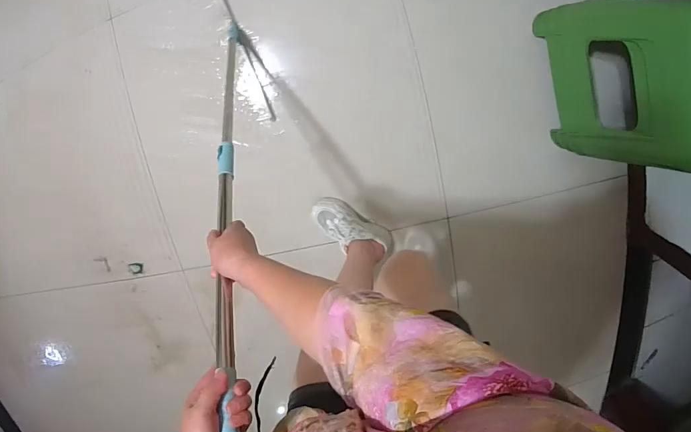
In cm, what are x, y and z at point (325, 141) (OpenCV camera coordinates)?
(-5.2, -19.6, 107.2)

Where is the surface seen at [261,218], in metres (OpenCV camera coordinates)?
(-0.217, 0.007, 1.050)

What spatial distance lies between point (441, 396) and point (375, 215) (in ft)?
2.99

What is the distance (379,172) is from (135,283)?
849 millimetres

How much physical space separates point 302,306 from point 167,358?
1.15m

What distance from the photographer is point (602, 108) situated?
1.02m

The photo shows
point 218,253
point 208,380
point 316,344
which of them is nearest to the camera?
point 316,344

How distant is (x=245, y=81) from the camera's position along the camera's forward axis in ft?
3.32

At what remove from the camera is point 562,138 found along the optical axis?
3.167ft

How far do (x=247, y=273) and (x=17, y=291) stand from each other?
1463 mm

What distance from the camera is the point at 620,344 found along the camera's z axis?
1241 mm

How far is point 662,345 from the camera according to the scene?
1.32 m

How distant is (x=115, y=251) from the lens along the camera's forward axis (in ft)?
3.89

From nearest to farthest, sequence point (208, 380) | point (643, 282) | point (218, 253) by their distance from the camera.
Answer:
1. point (208, 380)
2. point (218, 253)
3. point (643, 282)

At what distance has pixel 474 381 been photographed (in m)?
0.20

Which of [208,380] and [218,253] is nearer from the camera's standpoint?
[208,380]

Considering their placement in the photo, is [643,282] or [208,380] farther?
[643,282]

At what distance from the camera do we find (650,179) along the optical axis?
0.93m

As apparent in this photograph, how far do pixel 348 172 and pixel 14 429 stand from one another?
2413mm

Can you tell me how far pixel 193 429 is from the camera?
355 mm

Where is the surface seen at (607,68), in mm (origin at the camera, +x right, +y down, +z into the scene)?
(786, -423, 969)

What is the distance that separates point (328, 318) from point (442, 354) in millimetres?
117
